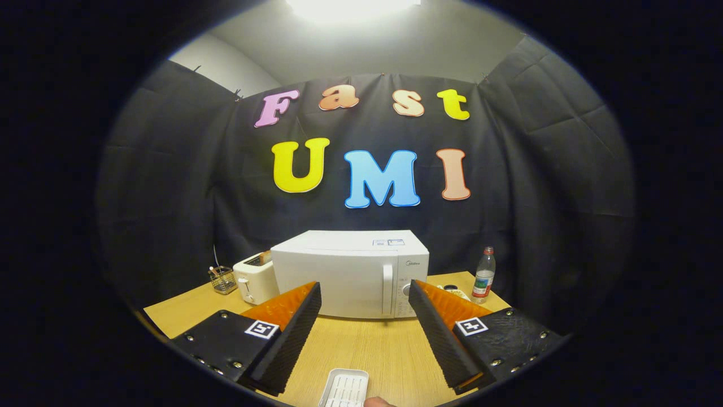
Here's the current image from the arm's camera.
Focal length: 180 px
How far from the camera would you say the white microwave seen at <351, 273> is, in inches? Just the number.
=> 15.5
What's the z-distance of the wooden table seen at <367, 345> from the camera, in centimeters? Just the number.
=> 32.2
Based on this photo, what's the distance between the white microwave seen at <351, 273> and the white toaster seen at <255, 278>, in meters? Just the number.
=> 0.294
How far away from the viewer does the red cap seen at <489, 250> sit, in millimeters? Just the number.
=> 425
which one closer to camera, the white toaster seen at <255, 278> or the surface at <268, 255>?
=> white toaster seen at <255, 278>
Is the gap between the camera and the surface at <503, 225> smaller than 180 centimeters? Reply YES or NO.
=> YES.
